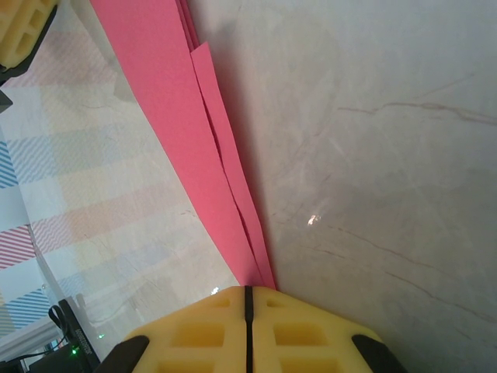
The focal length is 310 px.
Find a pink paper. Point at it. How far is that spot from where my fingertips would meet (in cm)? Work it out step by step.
Where the fingertips would meet: pixel (249, 302), depth ≈ 9.3 cm
Pink paper: pixel (200, 56), depth ≈ 7.6 cm
Ahead = object depth - fingertip depth = 7.6 - 9.3 = -1.7 cm
Right of the fingertips ≈ -1.3 cm
Down from the fingertips ≈ -6.8 cm
Straight-line distance = √(ahead² + right² + down²) = √((-1.7)² + (-1.3)² + (-6.8)²) = 7.1 cm
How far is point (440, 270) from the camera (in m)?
0.053
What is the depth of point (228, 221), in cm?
8.9
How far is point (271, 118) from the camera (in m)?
0.071
